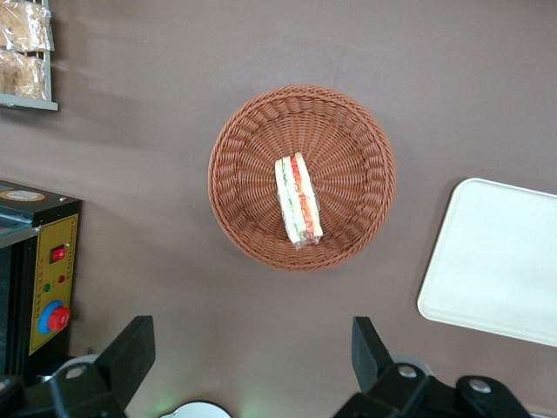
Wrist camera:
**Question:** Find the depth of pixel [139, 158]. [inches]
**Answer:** 23.2 inches

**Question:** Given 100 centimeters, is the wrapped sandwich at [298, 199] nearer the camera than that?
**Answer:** yep

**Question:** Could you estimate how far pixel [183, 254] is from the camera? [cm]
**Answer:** 62.3 centimeters

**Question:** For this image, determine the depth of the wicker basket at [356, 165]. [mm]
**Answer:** 559 millimeters

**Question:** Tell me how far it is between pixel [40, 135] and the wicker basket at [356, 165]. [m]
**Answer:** 0.551 meters

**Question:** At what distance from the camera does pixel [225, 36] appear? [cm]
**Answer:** 54.0 centimeters

